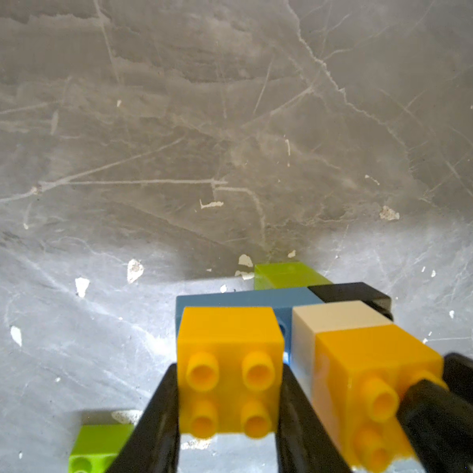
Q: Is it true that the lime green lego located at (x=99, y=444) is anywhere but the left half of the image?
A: No
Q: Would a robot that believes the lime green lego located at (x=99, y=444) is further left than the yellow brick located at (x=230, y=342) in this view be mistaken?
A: No
